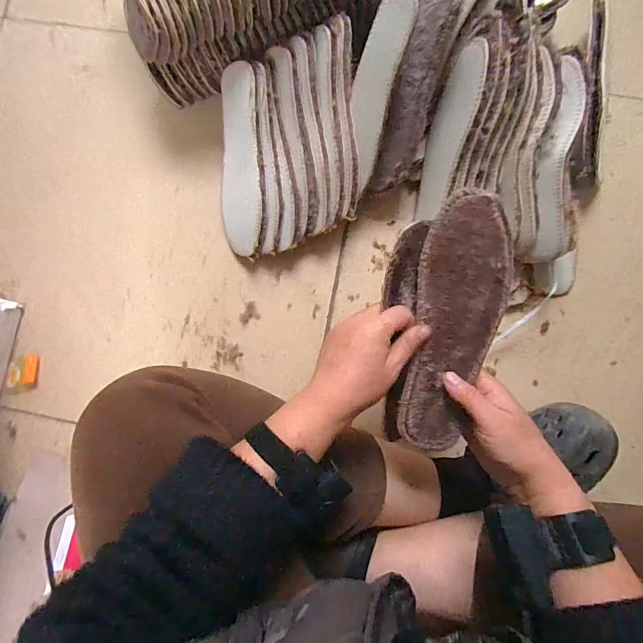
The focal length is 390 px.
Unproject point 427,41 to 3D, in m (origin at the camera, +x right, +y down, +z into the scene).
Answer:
(0.119, -0.313, 0.431)

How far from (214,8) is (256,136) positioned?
142mm

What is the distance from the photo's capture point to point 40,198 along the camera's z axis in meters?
0.611

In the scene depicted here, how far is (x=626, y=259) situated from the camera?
1.777 ft

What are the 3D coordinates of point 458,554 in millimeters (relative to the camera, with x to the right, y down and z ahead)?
(143, 245, 412)

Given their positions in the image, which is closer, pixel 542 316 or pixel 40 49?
pixel 542 316

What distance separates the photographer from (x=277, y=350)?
1.842 ft

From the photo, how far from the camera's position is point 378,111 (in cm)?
46.0

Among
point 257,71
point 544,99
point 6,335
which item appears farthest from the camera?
point 6,335

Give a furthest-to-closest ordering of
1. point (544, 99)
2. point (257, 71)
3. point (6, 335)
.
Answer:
point (6, 335) > point (257, 71) > point (544, 99)

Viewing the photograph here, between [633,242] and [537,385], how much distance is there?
0.241 metres

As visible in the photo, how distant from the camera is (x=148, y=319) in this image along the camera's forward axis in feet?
1.896

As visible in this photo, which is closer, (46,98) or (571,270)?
(571,270)

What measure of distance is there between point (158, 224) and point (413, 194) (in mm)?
384

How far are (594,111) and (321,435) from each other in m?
0.513

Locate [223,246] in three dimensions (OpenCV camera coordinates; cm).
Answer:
(-14.6, -11.2, 57.4)

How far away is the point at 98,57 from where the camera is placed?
618mm

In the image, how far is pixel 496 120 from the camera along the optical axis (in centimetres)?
44.2

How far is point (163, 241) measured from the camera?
0.590 meters

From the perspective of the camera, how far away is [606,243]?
1.766 ft

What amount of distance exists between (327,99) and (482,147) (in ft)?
0.662

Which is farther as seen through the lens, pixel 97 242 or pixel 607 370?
pixel 97 242

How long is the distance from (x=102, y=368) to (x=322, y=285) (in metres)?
0.351
